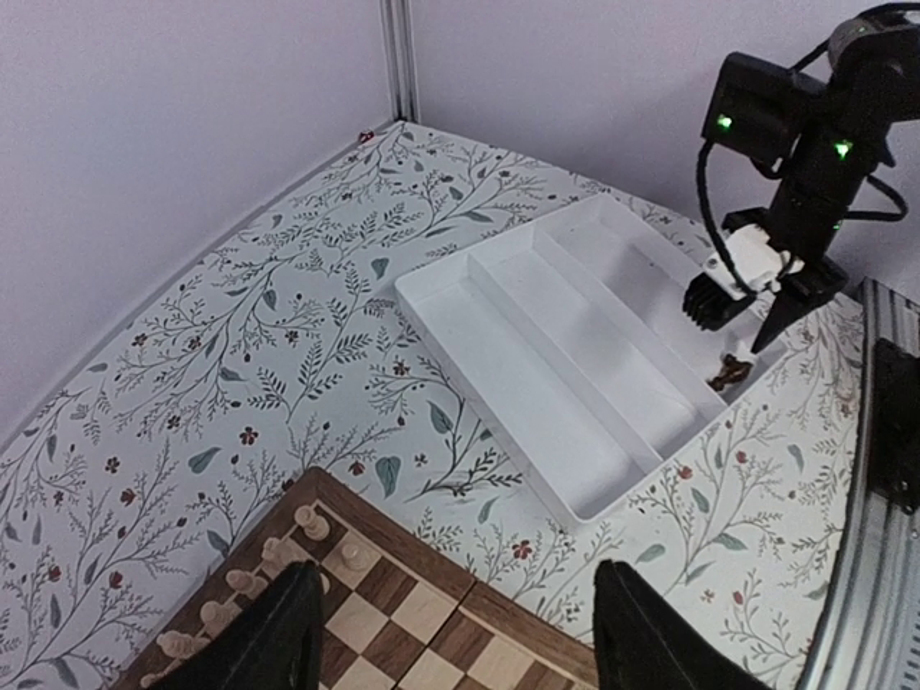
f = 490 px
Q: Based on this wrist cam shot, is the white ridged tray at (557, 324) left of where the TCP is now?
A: No.
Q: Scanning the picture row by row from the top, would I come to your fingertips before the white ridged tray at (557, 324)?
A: No.
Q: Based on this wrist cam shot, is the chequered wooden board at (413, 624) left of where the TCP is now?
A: Yes.
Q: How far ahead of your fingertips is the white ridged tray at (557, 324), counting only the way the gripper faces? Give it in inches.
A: Approximately 13.5 in.
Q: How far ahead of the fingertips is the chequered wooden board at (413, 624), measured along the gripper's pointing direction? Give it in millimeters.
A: Approximately 102 mm.
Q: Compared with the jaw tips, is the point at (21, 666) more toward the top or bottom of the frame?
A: Bottom.
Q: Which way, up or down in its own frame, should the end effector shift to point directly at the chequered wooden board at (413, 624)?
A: Down.
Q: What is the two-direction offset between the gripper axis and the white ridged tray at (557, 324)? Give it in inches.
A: 3.5 in right, 3.6 in down.
